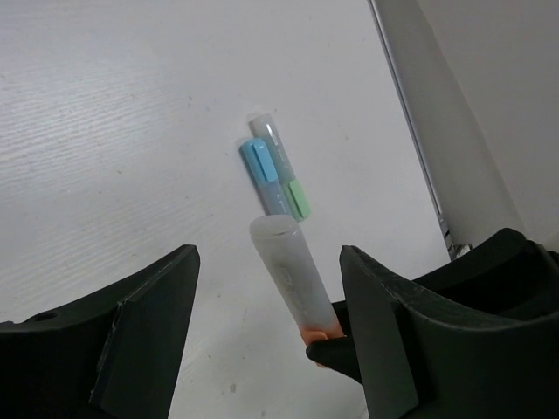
Question: How far does the arm still need to advance before the fingertips are even with the orange highlighter at (276, 235)?
Answer: 0.009 m

Question: need to line the fingers up with the green highlighter at (263, 127), which way, left or right?
Answer: left

Question: left or right of the jaws: the blue highlighter at (255, 152)
Answer: left

Question: how far in front of the tool tip is the blue highlighter at (255, 152), along the approach
Answer: 0.172 m

Question: From the fingertips, how far forward (along the gripper axis) is the green highlighter at (263, 127)?
Answer: 0.203 m

